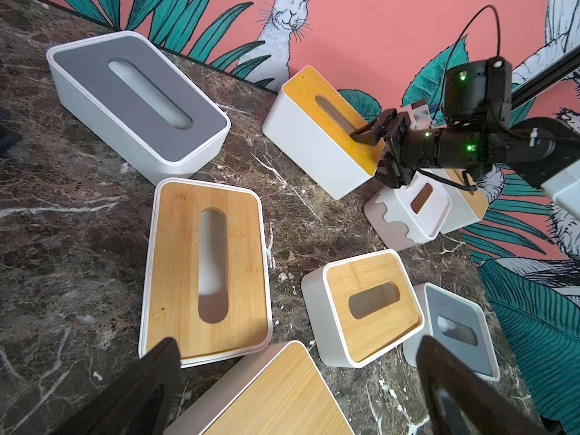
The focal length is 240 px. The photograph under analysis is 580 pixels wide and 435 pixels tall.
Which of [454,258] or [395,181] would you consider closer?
[395,181]

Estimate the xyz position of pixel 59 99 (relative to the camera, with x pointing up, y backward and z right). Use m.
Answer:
(0.136, -0.302, -0.284)

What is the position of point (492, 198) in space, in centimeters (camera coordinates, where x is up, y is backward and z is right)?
(5.2, -70.4, 59.7)

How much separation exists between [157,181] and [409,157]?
1.188 feet

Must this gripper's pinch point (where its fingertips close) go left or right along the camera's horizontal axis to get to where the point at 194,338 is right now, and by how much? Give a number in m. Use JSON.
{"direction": "left", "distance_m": 0.090}

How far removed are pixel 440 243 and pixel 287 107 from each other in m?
0.507

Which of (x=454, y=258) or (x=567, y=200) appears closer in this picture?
(x=567, y=200)

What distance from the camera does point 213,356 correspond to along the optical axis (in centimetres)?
22.9

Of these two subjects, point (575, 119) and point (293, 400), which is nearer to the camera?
point (293, 400)

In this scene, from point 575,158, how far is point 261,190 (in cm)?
37.8

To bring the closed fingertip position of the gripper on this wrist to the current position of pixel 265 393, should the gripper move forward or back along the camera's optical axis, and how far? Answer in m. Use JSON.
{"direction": "forward", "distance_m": 0.110}

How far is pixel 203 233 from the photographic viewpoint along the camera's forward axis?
0.281 m

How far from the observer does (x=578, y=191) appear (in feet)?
0.803

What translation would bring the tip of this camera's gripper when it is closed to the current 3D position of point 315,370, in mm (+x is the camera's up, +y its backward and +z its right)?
(-88, -138, 23)

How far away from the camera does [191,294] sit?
241 millimetres

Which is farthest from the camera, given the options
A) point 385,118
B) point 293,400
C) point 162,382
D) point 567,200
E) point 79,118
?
point 385,118

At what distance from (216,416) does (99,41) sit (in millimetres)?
399

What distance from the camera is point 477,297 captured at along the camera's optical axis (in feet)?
1.992

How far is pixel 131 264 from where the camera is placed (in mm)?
278

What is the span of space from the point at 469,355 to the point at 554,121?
357 millimetres

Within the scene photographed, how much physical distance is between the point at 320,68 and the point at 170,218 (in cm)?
46.0

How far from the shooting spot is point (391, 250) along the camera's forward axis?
1.373 feet

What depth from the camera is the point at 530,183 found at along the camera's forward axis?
10.63 inches

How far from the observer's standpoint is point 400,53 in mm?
527

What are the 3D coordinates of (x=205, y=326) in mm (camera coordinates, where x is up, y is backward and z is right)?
(-97, -237, -80)

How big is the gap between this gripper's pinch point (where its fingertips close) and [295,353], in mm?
153

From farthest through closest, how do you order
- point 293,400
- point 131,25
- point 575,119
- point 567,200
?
point 575,119, point 131,25, point 567,200, point 293,400
